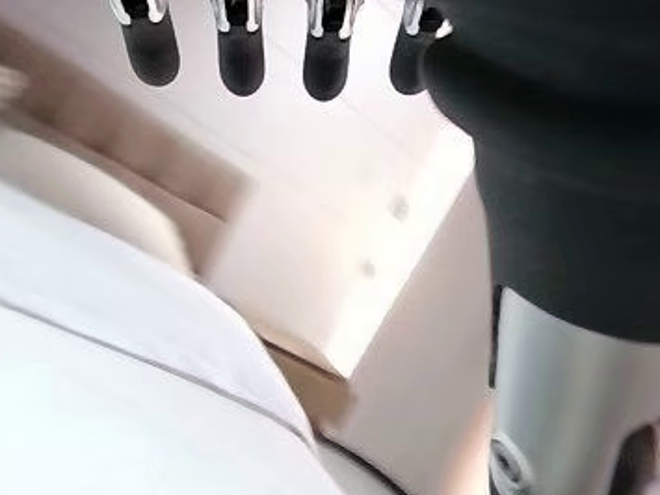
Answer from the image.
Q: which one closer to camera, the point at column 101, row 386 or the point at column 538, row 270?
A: The point at column 538, row 270.
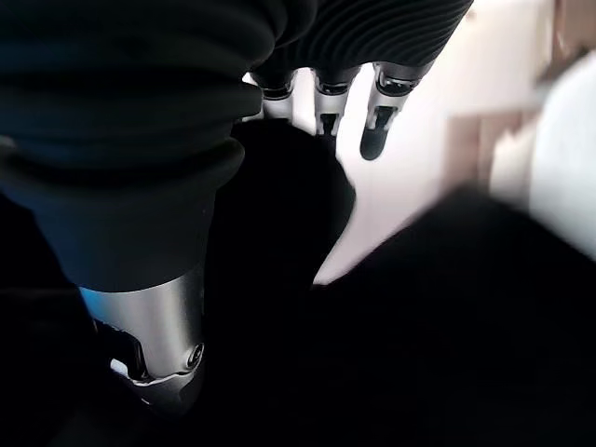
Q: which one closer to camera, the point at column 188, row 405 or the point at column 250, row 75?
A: The point at column 188, row 405.
